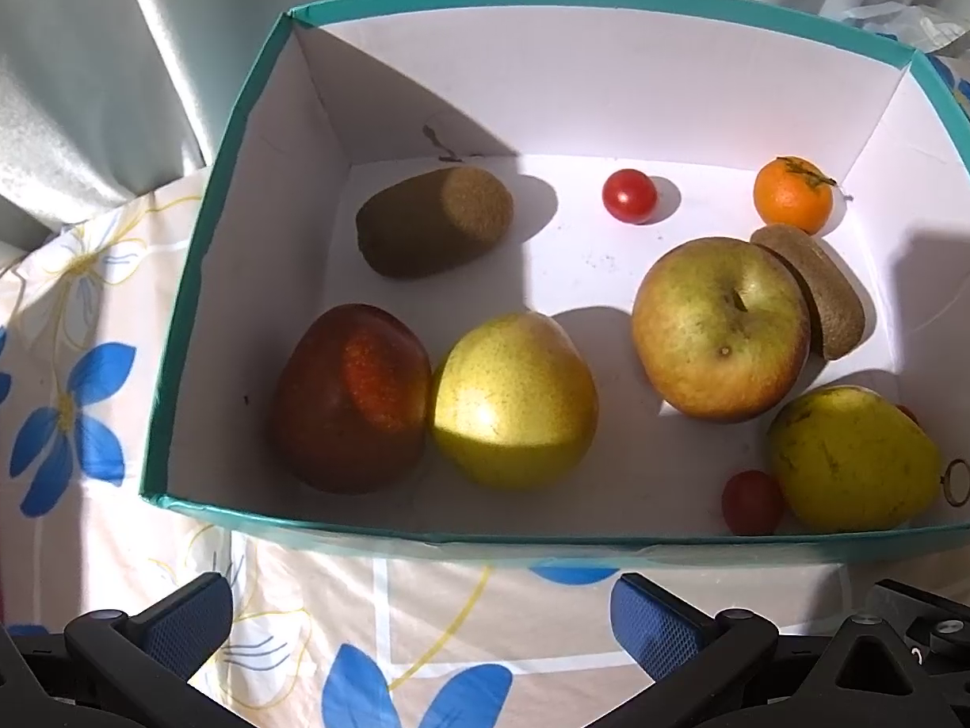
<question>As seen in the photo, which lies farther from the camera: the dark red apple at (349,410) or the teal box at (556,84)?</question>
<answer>The farther one is the teal box.</answer>
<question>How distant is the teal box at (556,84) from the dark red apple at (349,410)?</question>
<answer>Approximately 17.6 centimeters.</answer>
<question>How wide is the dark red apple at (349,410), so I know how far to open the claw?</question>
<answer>Best guess: 5.2 centimeters.</answer>
